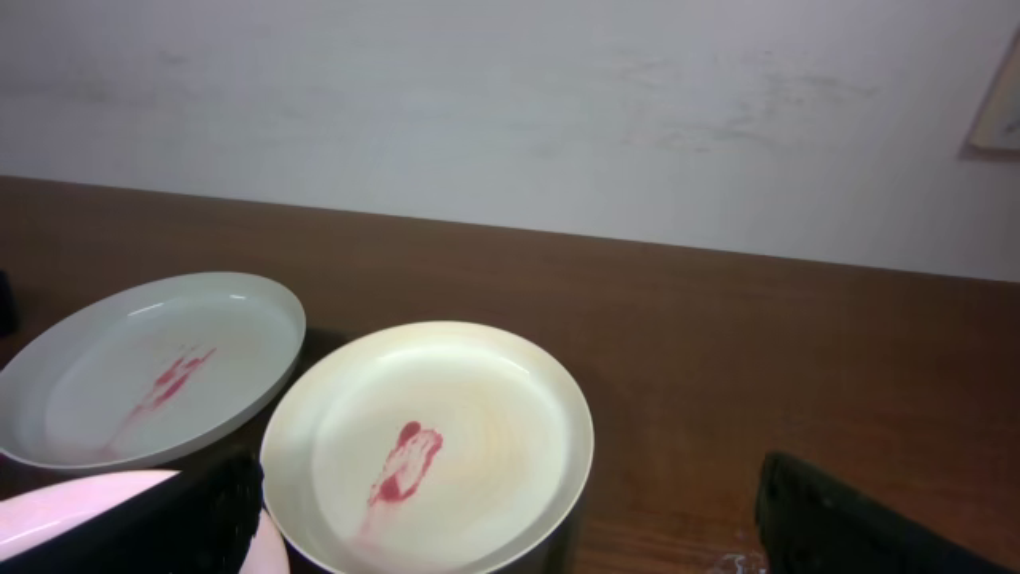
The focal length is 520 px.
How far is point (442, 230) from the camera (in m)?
0.628
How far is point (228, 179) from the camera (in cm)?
67.7
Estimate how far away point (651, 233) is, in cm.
61.1
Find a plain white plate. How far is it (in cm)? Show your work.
Position in the image: (431, 440)
Edges: (262, 449), (591, 445)
Apparent size = sqrt((591 - 262)^2 + (449 - 445)^2) = 329 px
Actual size: about 18.5 cm
Distance = focal length * actual size / apparent size = 520 * 18.5 / 329 = 29.2 cm
